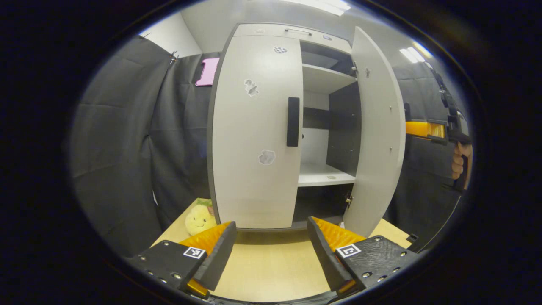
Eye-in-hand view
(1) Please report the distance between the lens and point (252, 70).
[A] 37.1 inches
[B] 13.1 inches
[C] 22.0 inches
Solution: [B]
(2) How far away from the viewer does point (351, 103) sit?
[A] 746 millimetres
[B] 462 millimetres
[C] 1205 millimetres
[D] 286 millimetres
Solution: [B]
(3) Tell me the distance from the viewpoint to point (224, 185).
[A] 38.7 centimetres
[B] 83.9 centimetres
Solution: [A]
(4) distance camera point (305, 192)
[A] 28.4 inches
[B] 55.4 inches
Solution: [A]
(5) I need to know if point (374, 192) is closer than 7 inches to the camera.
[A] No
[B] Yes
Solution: [A]
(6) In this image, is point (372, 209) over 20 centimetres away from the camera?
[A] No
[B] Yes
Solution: [B]
